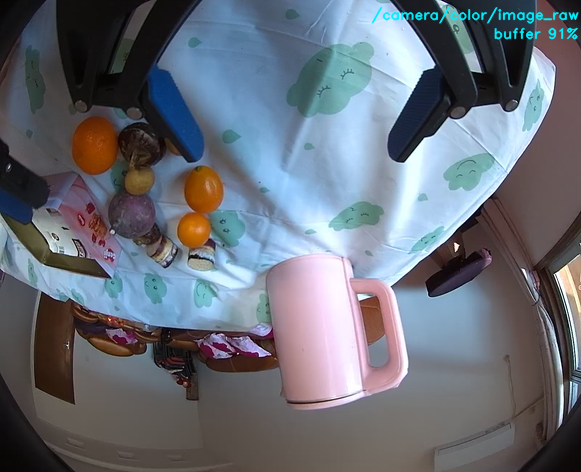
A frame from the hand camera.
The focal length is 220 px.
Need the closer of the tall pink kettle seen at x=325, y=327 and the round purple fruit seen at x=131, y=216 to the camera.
the round purple fruit

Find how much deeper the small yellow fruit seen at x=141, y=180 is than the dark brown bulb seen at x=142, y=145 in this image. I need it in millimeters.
approximately 24 mm

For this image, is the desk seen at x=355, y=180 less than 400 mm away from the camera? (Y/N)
Y

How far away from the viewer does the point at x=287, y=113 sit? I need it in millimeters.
approximately 146 mm

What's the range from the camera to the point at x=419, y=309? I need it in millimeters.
approximately 1792 mm

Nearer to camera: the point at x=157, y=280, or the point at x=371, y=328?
the point at x=157, y=280

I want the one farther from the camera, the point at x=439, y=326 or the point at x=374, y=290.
the point at x=439, y=326

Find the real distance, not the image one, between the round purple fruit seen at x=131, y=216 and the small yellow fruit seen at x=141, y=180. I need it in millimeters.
approximately 34 mm

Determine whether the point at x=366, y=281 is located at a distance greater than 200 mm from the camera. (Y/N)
Y

